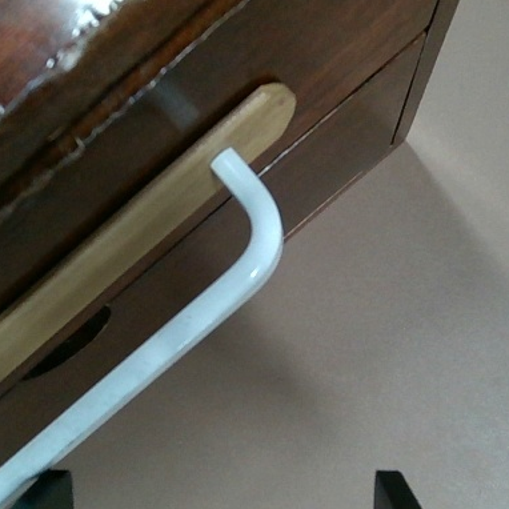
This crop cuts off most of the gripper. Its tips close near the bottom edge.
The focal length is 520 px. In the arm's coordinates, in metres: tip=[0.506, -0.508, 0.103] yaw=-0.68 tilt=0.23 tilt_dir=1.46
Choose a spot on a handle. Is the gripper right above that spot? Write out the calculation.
Handle: at (252, 271)
Going straight down, the gripper lands at: (263, 441)
Offset right in the image ≈ 0.017 m, ignoring height (the point only appears left of the landing spot because of the viewpoint)
Offset up in the image ≈ 0.065 m
Image right, in the arm's axes = (cos(yaw), sin(yaw)) = (cos(-0.68), sin(-0.68)) = (0.778, -0.629)
Image up, in the arm's axes = (-sin(yaw), cos(yaw)) = (0.629, 0.778)
Move = offset right · image right + offset up · image up = 0.017 · (0.778, -0.629) + 0.065 · (0.629, 0.778) = (0.054, 0.040) m
Goal = tip + move = (0.506, -0.508) + (0.054, 0.040) = (0.560, -0.468) m
Distance to move = √(0.054² + 0.040²) = 0.067 m
Lined up (within 0.02 m)? 0.067 ≥ 0.02, so no
